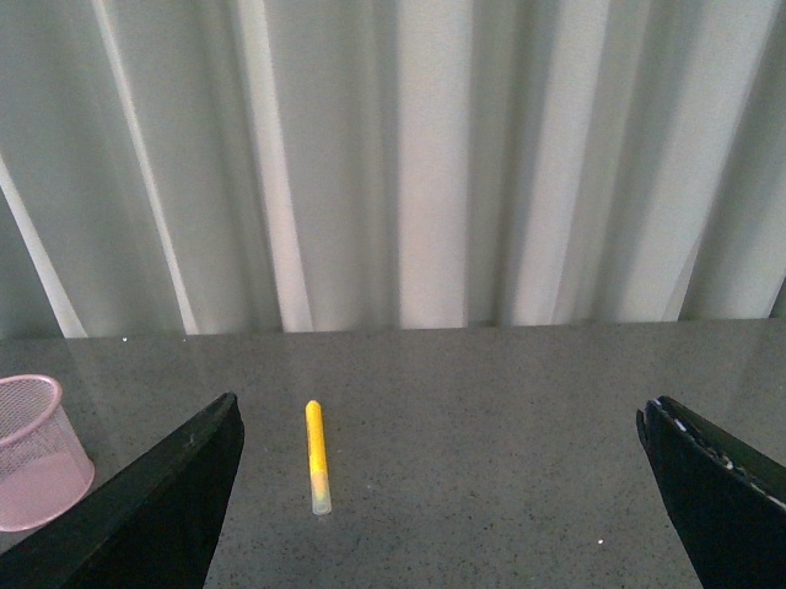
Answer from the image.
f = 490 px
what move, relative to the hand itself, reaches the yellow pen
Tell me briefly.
It needs 8.1 cm to the left, 28.6 cm down and 24.6 cm forward.
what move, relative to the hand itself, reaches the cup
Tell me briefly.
It needs 28.4 cm to the left, 21.1 cm down and 19.5 cm forward.
